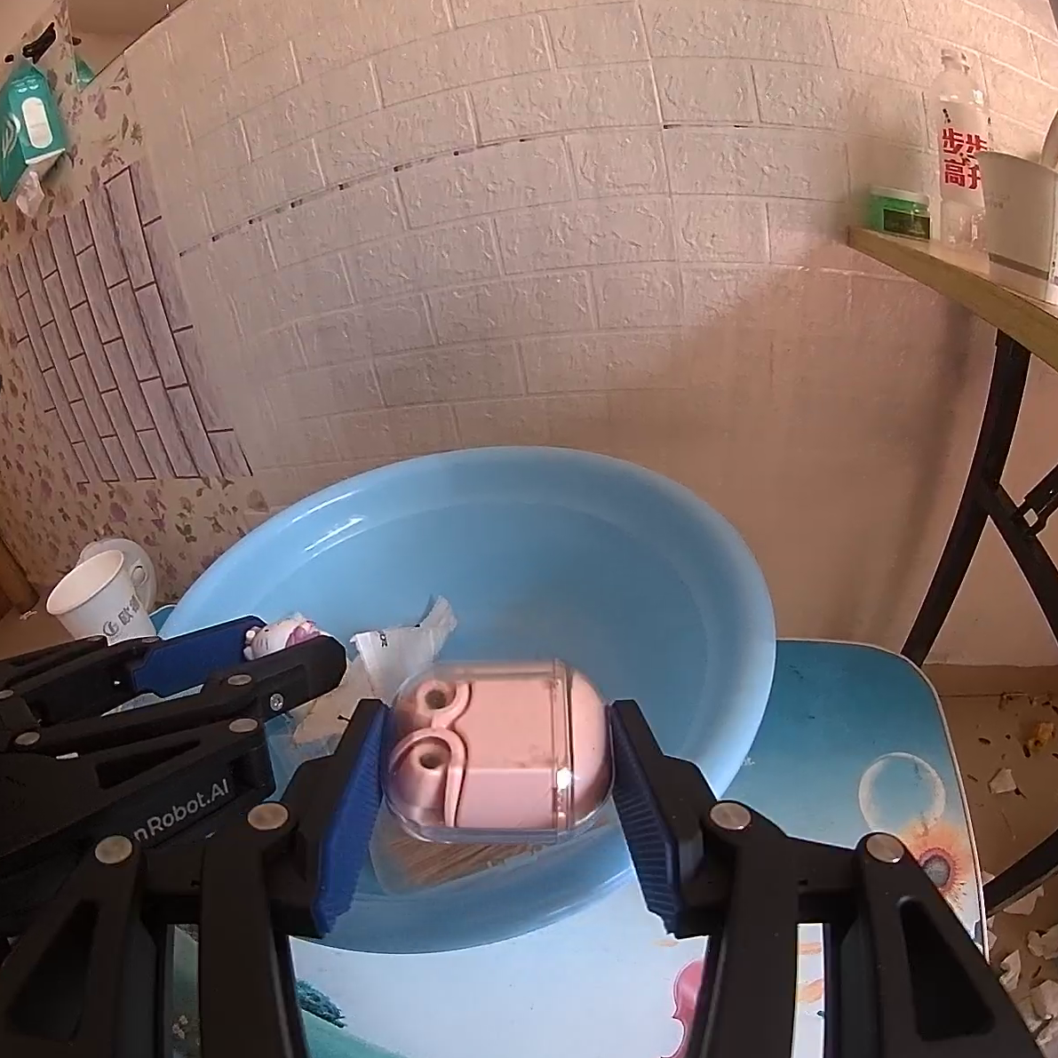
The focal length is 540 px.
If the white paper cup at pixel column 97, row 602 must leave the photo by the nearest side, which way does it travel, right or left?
left
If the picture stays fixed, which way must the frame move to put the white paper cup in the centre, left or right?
left
